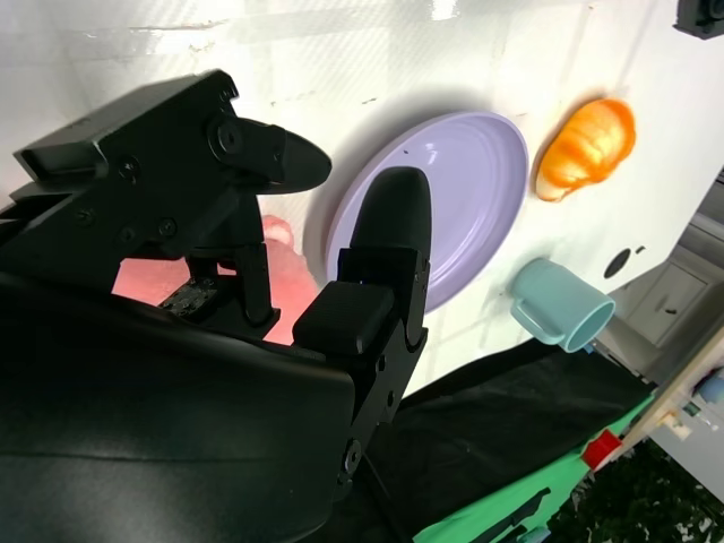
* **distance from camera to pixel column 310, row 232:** 32 centimeters
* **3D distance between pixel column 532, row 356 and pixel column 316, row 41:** 96 centimeters
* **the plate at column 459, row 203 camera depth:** 39 centimeters
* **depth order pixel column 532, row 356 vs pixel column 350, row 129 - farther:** pixel column 532, row 356
